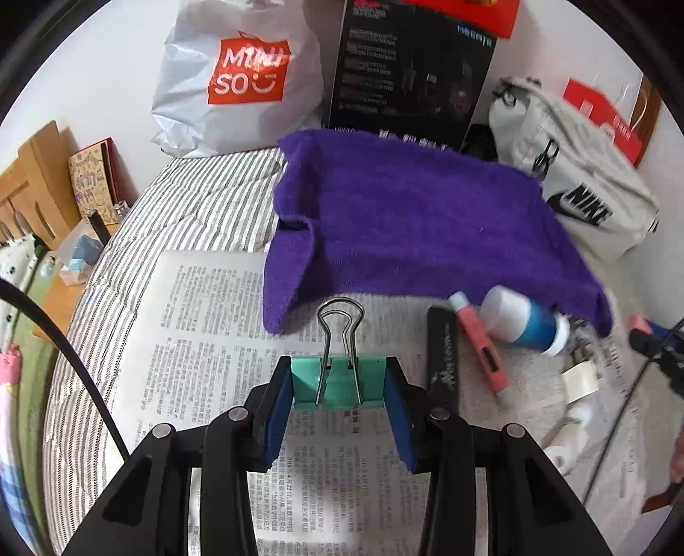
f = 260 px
(1) please estimate depth for the spot at (188, 283)
(A) 12cm
(B) 17cm
(C) 6cm
(D) 8cm
Solution: B
(2) please estimate depth for the spot at (292, 373)
(A) 4cm
(B) 11cm
(C) 7cm
(D) 18cm
Solution: B
(3) please estimate depth for the spot at (420, 310)
(A) 27cm
(B) 12cm
(C) 18cm
Solution: C
(4) please estimate depth for the spot at (260, 234)
(A) 12cm
(B) 21cm
Solution: B
(5) please estimate depth for the spot at (297, 111)
(A) 237cm
(B) 27cm
(C) 55cm
(D) 115cm
Solution: B
